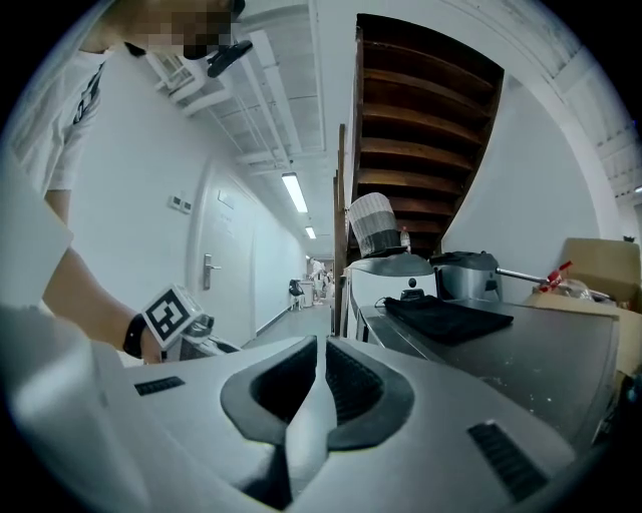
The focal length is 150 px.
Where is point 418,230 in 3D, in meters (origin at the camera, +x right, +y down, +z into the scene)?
(1.202, -0.361, 1.623)

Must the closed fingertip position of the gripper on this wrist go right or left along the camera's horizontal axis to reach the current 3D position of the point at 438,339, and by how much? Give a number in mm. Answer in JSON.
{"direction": "right", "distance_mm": 222}

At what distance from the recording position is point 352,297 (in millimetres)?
967

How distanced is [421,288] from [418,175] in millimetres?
1136

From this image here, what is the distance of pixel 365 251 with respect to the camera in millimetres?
1095

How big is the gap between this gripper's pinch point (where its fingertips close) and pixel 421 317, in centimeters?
36.1

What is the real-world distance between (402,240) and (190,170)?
5.897 feet

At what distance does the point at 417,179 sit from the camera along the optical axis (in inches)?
46.77

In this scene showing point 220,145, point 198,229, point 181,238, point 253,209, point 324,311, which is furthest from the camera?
point 324,311

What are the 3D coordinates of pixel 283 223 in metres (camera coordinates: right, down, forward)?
(-0.862, -0.869, 3.460)

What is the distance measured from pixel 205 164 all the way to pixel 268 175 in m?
1.284

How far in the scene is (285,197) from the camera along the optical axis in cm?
301.6

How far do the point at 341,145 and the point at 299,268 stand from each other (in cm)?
378.7

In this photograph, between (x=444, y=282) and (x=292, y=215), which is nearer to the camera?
(x=444, y=282)

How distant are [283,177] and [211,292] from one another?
5.368ft

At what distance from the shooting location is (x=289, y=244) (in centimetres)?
395.6

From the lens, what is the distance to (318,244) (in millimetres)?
4465

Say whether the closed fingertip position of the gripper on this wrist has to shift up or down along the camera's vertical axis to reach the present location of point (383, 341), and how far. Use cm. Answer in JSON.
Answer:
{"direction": "down", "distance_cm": 9.7}

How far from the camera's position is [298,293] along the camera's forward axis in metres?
4.100

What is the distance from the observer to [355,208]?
109.3 centimetres

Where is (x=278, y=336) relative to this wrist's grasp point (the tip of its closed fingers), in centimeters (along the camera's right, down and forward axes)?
(-65.5, 115.9, 211.6)

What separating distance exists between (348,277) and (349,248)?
862 mm

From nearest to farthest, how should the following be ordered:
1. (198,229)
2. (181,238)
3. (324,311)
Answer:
(181,238) < (198,229) < (324,311)

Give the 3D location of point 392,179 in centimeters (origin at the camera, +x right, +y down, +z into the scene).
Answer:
(66.6, -73.9, 120.3)

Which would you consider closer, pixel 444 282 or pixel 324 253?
pixel 444 282

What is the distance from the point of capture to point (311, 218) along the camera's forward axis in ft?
13.611

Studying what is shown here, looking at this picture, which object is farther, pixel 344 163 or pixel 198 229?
pixel 344 163
